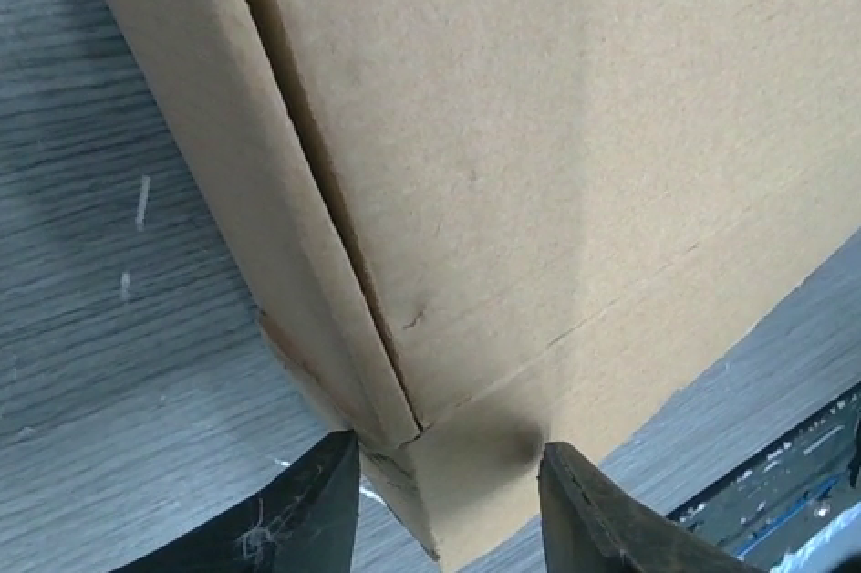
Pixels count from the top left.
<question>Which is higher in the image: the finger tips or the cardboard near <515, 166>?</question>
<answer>the cardboard near <515, 166></answer>
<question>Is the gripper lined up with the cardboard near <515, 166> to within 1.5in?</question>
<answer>nope</answer>
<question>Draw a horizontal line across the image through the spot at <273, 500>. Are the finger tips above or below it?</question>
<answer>above</answer>
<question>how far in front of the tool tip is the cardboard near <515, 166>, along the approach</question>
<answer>8mm</answer>
